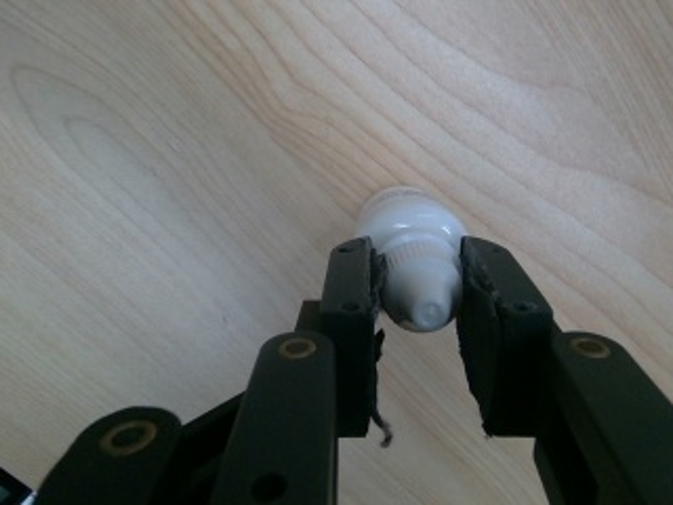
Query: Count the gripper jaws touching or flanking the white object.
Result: two
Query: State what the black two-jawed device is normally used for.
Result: gripping and holding objects
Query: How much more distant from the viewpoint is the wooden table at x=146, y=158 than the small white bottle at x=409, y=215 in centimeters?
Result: 4.2 cm
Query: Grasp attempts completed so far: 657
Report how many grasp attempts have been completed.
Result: 657 grasp attempts have been completed so far.
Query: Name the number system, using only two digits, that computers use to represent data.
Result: binary
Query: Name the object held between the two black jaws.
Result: a small white bottle
